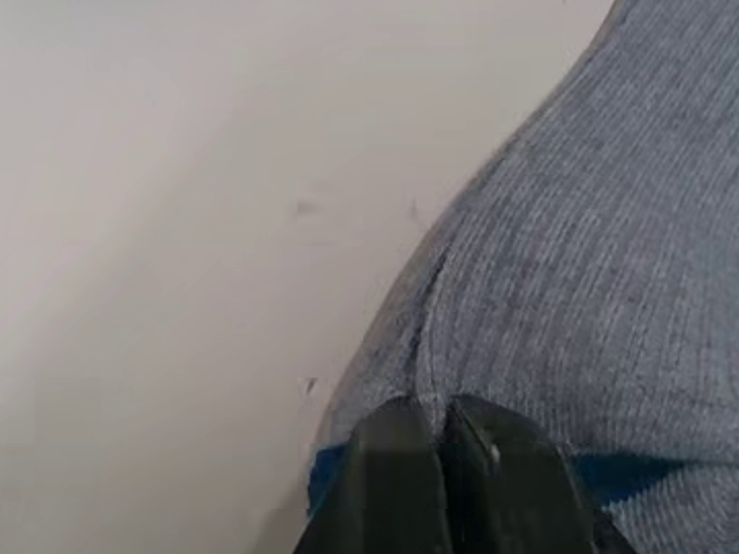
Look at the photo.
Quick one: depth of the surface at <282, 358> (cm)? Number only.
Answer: 11.2
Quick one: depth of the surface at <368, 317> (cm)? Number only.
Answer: 11.4
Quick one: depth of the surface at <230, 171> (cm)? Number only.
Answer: 12.8
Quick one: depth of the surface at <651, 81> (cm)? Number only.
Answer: 13.6
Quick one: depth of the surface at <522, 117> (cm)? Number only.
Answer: 13.3
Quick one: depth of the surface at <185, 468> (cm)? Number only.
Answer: 10.5
